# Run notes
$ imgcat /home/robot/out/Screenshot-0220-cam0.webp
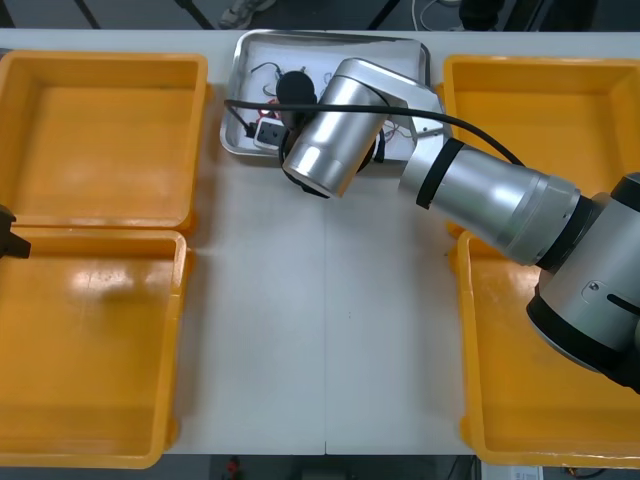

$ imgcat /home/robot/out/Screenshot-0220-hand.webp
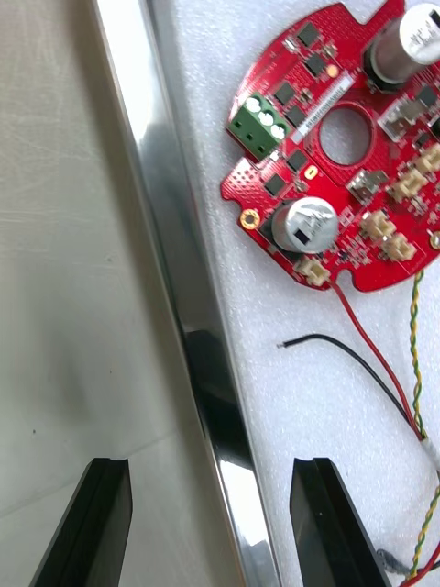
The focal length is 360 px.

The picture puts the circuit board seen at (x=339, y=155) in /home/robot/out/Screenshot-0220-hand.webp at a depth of 133 mm.
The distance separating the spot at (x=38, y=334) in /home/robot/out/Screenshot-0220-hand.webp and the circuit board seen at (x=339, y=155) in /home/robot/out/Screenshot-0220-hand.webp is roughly 120 mm.
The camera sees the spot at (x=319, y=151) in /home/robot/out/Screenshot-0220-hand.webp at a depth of 127 mm.
